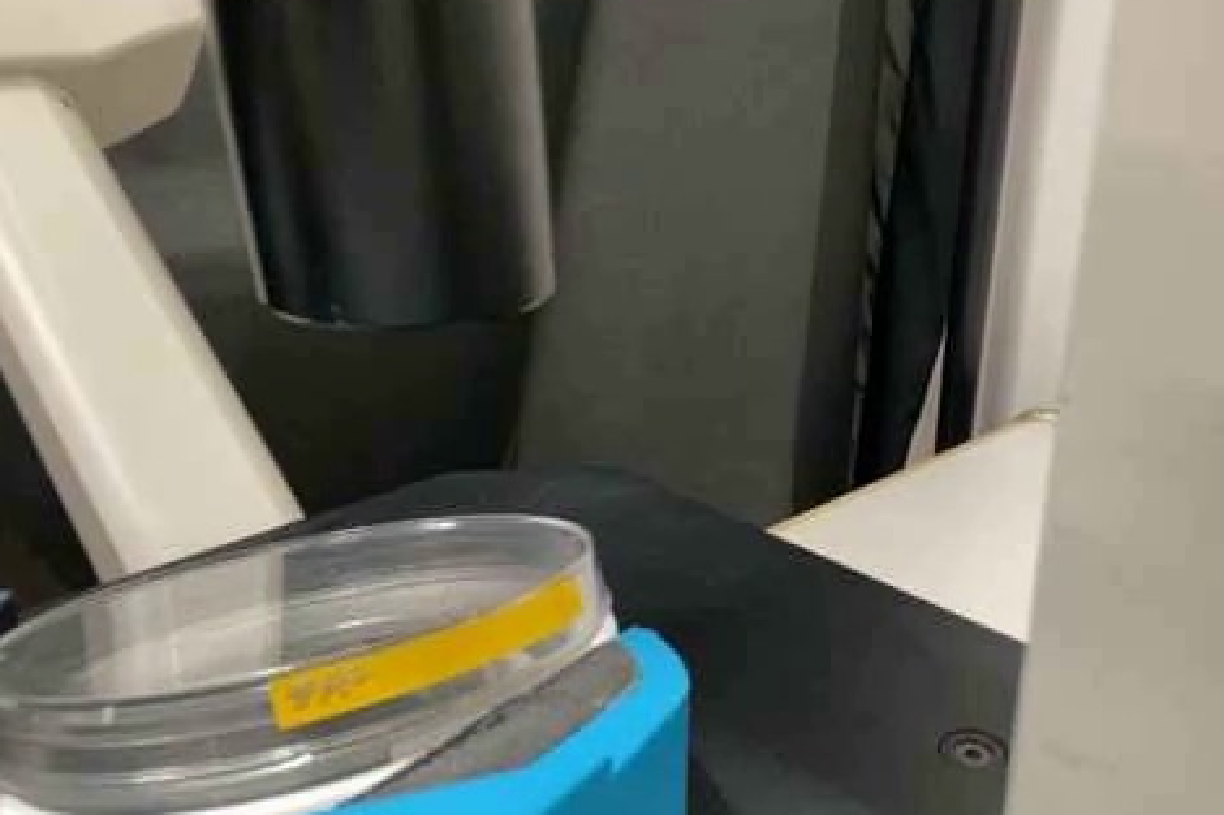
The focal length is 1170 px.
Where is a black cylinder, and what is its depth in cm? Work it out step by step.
Position in the image: (376, 37)
Edge pixels: (233, 129), (540, 103)
Size in the image = √((540 - 233)² + (129 - 103)²) = 308 px
Physical size ≈ 4.3 cm
Depth = focal length · physical size / size in the image = 1170 · 4.3 / 308 = 16.3 cm
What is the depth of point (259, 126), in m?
0.163
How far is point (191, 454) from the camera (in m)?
0.300
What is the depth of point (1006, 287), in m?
0.923
